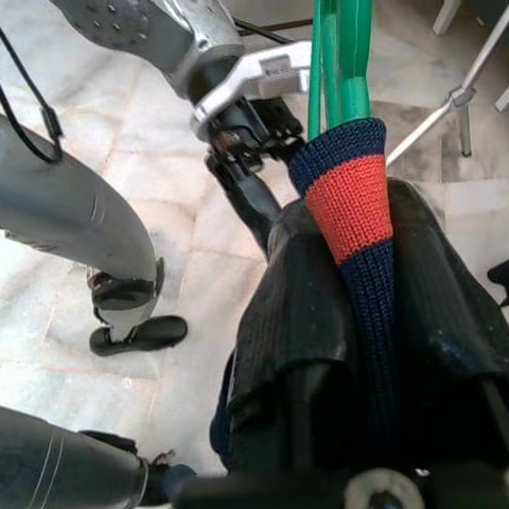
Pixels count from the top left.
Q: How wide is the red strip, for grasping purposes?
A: approximately 0.5 inches
